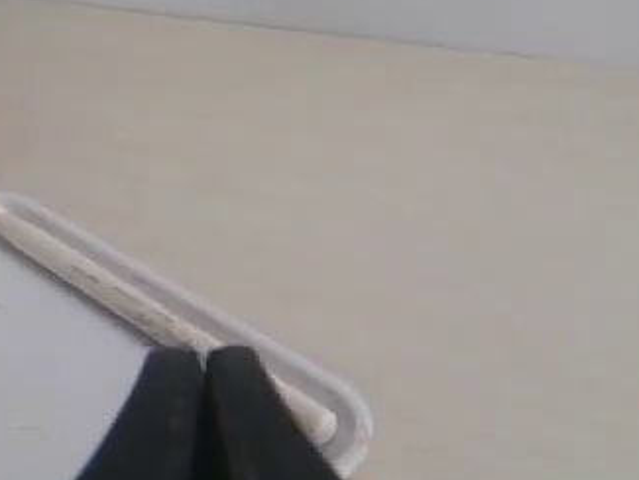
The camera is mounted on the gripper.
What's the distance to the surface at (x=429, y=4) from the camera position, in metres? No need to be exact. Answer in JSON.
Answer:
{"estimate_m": 0.68}
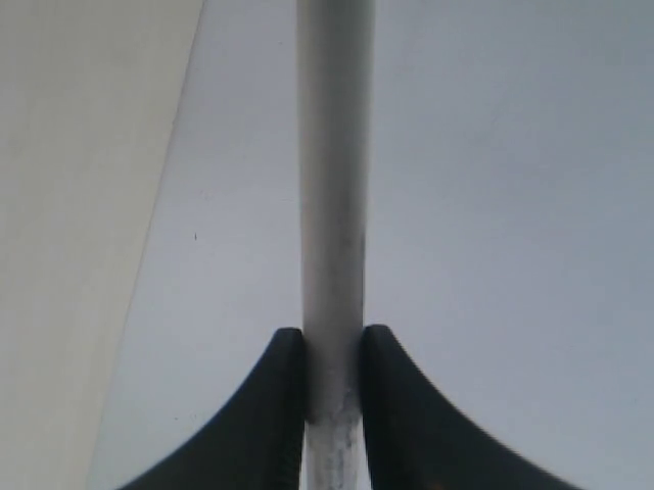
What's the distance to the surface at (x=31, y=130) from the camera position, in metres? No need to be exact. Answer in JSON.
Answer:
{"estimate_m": 0.27}
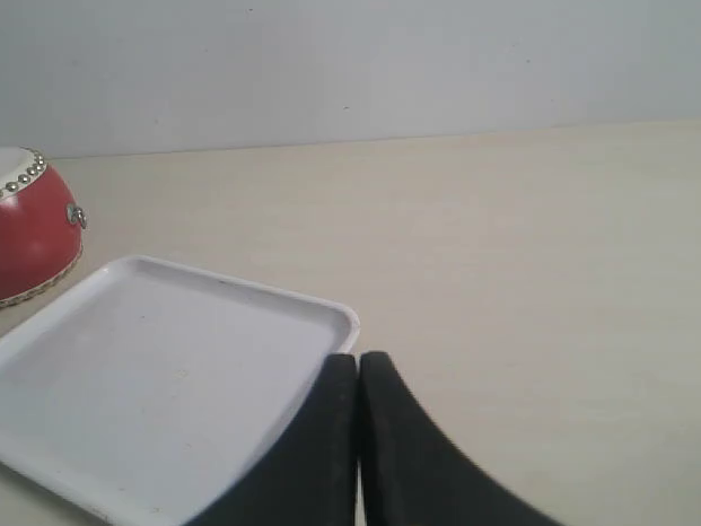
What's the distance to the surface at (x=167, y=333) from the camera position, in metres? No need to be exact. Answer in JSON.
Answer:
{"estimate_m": 0.42}
